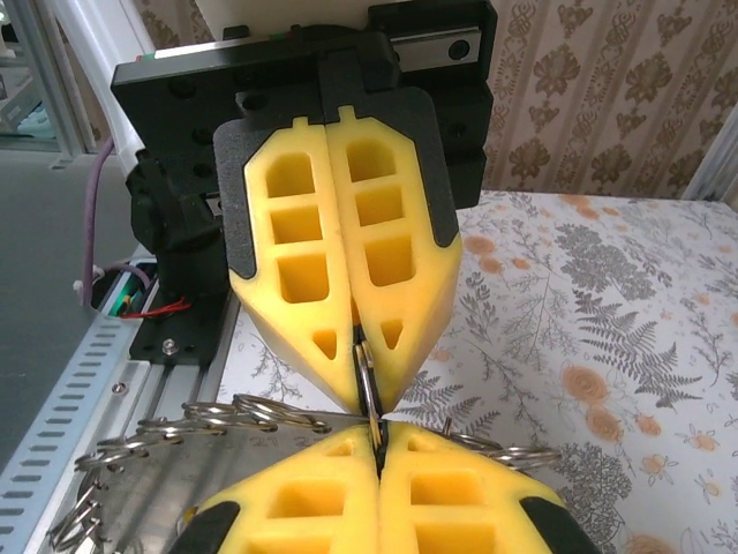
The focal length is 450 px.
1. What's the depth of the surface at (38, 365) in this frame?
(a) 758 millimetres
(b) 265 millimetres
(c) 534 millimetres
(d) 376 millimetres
d
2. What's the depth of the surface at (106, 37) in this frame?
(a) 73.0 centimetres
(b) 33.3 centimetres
b
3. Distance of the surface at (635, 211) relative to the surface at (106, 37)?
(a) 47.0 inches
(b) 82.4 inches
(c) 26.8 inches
c
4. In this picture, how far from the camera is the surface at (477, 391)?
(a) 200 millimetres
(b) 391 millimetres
b
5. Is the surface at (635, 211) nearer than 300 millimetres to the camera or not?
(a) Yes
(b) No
b
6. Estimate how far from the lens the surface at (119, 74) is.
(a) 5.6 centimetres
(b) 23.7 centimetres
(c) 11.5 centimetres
c
